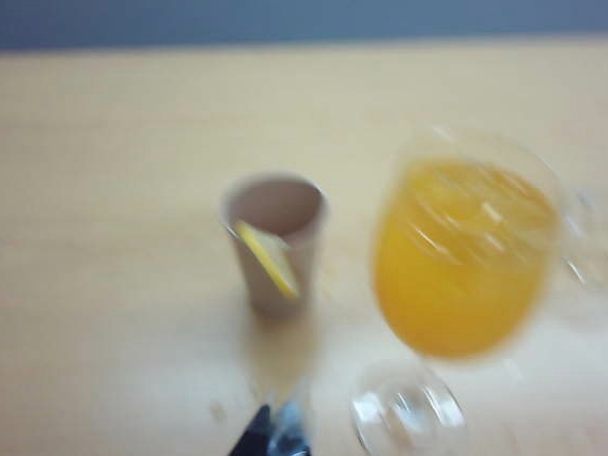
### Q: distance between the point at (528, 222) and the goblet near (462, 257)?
33 millimetres

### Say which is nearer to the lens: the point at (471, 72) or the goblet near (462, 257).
the goblet near (462, 257)

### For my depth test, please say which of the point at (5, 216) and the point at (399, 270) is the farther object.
the point at (5, 216)

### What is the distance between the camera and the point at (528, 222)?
194 millimetres

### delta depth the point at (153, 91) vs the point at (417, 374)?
284 millimetres

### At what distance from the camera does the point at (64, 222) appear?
463 millimetres

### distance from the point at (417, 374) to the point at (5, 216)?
399 millimetres

